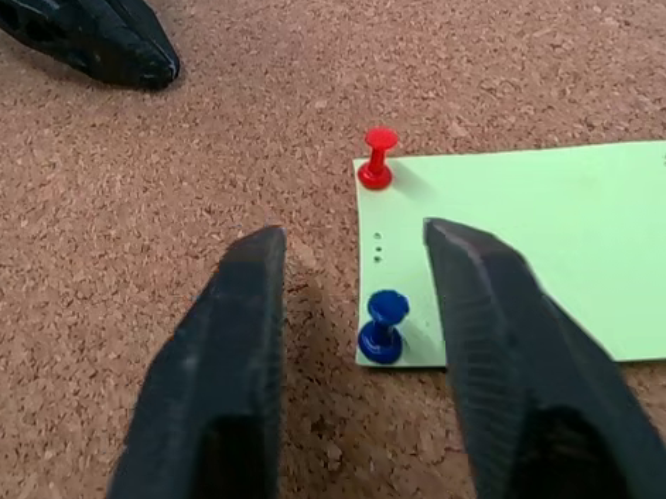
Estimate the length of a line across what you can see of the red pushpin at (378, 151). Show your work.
Real size ≈ 1.5 cm
Opposite edges: (372, 190), (383, 127)
Apparent size = √((383 − 372)² + (190 − 127)²) = 64 px
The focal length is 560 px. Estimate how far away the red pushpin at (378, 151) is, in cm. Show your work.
Distance from the camera = focal length × real size / apparent size = 560 × 1.5 / 64 = 13.1 cm
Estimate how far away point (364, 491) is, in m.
0.086
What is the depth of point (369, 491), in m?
0.086
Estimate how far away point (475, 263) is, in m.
0.079
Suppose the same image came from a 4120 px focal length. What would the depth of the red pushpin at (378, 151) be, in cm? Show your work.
Distance from the camera = focal length × real size / apparent size = 4120 × 1.5 / 64 = 96.6 cm
